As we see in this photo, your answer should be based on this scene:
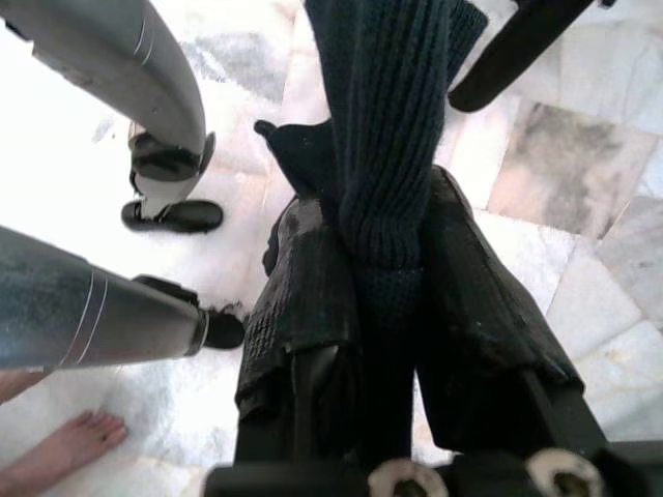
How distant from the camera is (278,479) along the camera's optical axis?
5.6 cm

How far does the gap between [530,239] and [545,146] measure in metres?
0.228

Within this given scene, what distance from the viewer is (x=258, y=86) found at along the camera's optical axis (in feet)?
2.973

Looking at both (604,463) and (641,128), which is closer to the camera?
(604,463)

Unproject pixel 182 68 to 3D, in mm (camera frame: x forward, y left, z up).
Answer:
(368, 131, 153)

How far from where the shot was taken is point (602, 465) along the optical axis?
0.197 feet

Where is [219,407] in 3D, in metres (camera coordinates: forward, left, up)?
(0.785, 0.211, -0.306)

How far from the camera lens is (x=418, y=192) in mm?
62

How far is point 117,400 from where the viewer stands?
773mm

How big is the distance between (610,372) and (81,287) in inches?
39.70

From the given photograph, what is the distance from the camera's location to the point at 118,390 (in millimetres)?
776

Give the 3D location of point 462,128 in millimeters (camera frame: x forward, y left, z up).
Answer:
(953, -295, 259)

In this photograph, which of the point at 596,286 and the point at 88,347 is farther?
the point at 596,286

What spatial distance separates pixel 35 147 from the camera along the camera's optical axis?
2.736ft

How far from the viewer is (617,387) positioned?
892 millimetres

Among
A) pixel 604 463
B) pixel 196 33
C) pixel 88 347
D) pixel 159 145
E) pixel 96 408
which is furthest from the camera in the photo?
pixel 196 33

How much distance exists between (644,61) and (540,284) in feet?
2.136

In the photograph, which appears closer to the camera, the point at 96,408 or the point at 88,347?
the point at 88,347

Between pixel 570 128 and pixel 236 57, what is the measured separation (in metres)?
0.783

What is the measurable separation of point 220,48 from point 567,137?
816mm

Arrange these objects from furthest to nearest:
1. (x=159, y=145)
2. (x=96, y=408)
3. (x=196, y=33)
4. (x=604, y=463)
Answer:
(x=196, y=33) > (x=96, y=408) > (x=159, y=145) > (x=604, y=463)

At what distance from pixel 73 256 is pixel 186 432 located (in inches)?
23.13

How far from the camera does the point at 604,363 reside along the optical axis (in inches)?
35.32
